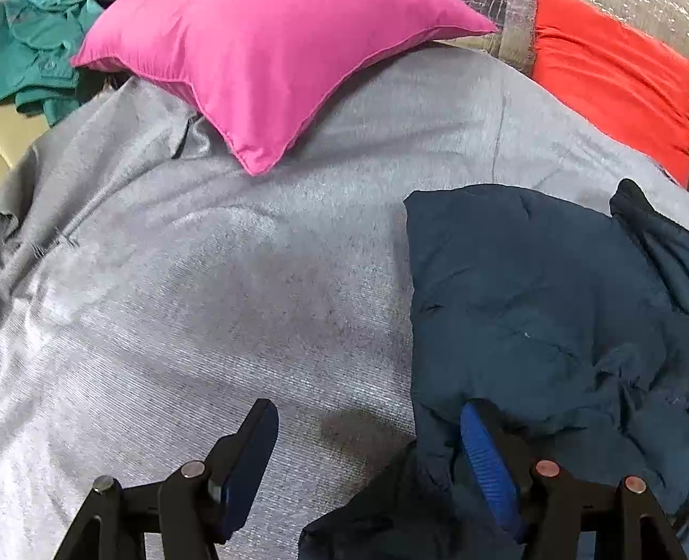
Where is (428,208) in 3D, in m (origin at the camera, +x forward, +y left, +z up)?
(0.180, -0.047, 0.041)

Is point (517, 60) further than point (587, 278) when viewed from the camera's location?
Yes

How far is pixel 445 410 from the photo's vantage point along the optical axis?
11.4cm

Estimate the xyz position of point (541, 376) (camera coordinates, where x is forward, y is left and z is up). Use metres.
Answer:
(0.106, -0.076, -0.036)

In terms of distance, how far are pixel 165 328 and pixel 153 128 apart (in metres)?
0.252

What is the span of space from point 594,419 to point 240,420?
0.153 m

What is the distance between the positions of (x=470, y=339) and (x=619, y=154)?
0.429 m

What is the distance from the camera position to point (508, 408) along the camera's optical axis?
10.3 centimetres

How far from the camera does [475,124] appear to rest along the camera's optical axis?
0.938 feet

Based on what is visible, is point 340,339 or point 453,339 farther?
point 340,339

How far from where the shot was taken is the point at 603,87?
0.370 m

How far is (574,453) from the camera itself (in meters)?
0.085

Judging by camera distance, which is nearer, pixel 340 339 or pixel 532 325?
pixel 532 325

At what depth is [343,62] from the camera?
0.215m

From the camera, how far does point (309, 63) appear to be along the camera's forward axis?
7.75 inches

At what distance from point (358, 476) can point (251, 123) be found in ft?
0.701

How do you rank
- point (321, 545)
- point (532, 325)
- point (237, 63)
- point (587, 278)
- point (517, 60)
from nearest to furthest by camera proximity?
point (321, 545), point (532, 325), point (587, 278), point (237, 63), point (517, 60)

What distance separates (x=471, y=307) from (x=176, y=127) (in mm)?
330

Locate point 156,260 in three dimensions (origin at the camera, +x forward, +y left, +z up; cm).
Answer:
(19.3, 12.5, 1.6)

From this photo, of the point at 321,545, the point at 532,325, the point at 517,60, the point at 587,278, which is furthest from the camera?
the point at 517,60

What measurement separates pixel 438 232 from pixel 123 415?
0.641 ft

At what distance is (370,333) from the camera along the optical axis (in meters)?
0.165

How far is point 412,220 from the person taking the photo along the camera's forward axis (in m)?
0.181
